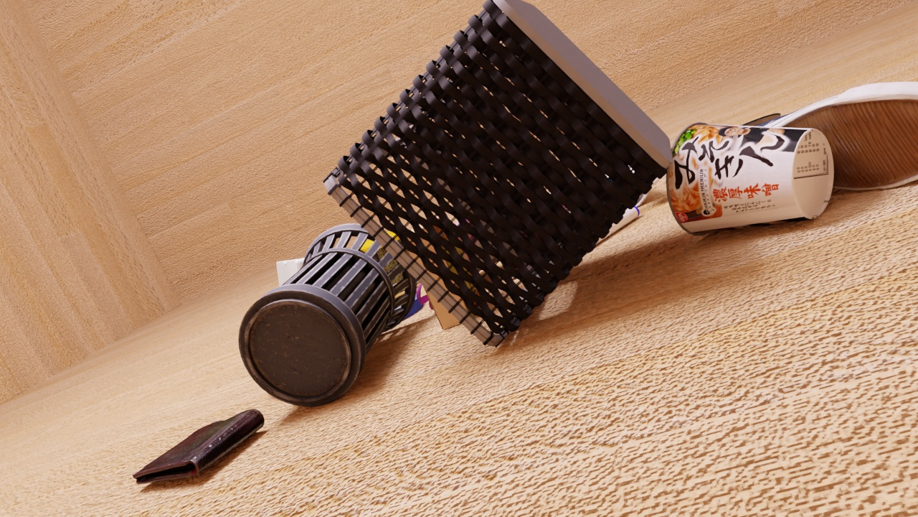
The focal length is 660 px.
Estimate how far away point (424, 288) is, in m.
0.926
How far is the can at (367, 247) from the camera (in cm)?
119.7
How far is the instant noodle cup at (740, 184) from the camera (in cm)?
67.5
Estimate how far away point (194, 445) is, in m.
0.702
